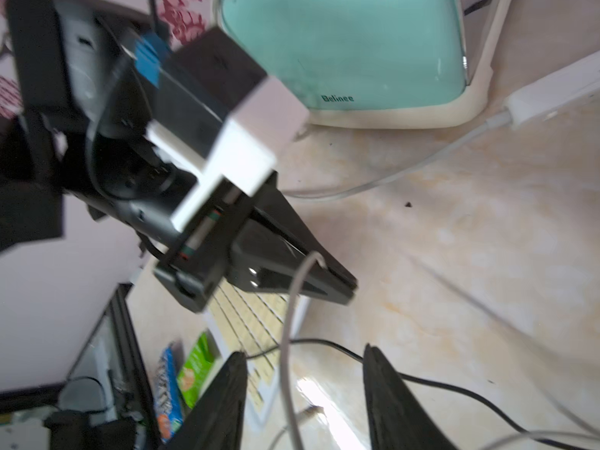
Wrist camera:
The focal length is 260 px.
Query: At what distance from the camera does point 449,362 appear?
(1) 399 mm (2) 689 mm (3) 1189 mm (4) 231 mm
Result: (4) 231 mm
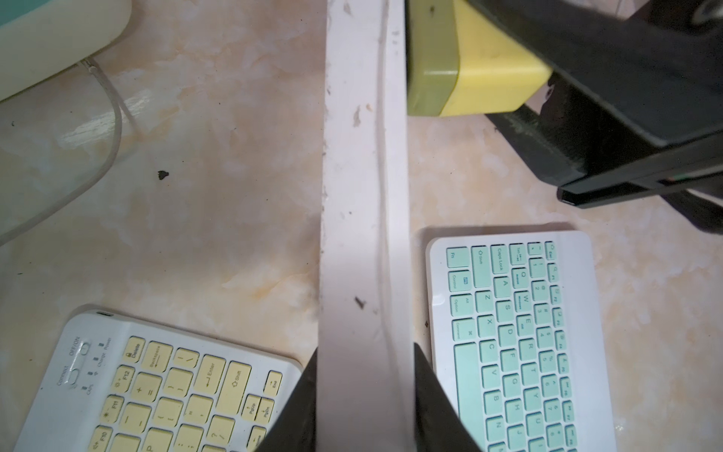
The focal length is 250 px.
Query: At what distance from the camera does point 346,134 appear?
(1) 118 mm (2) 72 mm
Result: (2) 72 mm
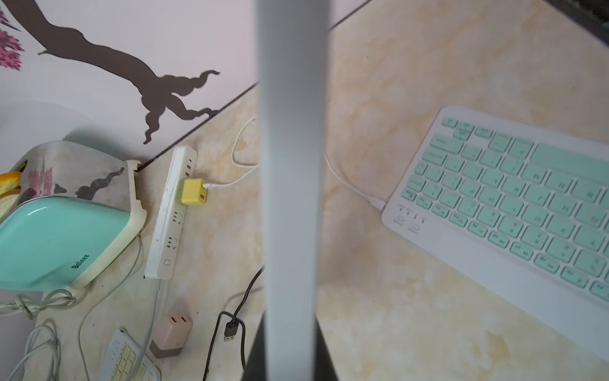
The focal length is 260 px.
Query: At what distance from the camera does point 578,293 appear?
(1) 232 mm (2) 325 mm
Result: (1) 232 mm
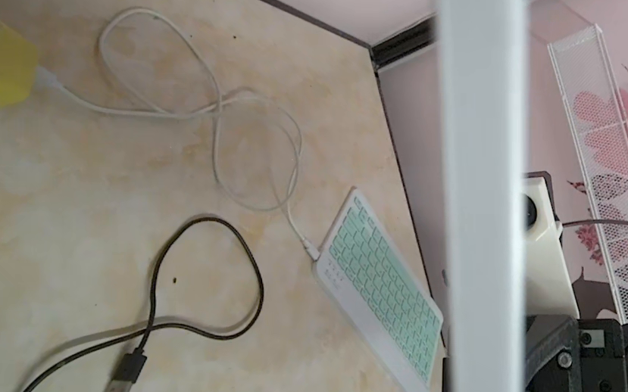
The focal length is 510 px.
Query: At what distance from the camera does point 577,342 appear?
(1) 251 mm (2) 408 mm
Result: (1) 251 mm
